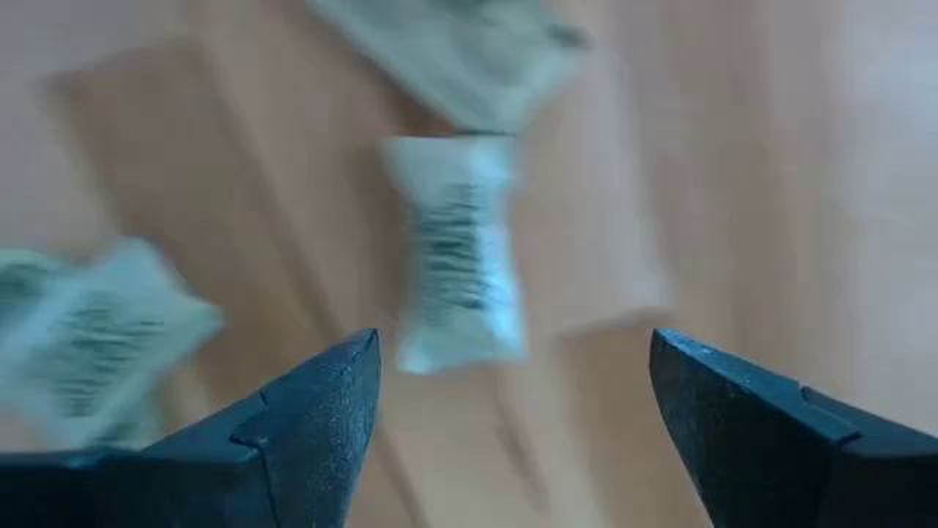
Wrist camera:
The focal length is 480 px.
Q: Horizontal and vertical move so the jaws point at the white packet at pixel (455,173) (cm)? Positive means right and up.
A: -1.6, 3.5
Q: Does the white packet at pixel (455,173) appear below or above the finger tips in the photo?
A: above
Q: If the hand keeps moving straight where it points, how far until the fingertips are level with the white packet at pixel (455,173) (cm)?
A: 2.5
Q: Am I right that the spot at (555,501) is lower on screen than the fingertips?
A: yes
